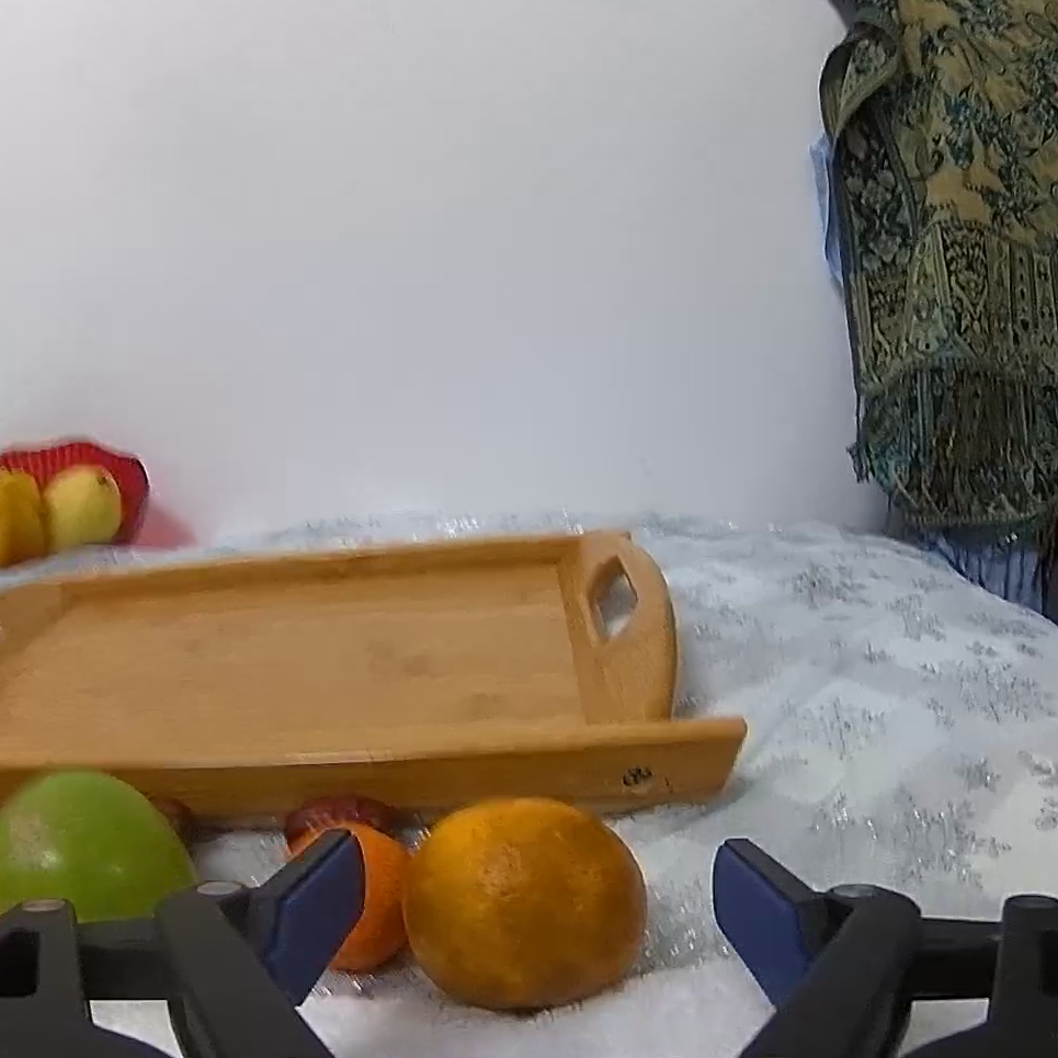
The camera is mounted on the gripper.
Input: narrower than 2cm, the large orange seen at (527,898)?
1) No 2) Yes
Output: 1
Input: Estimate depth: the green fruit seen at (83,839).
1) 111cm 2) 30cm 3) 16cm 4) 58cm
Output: 3
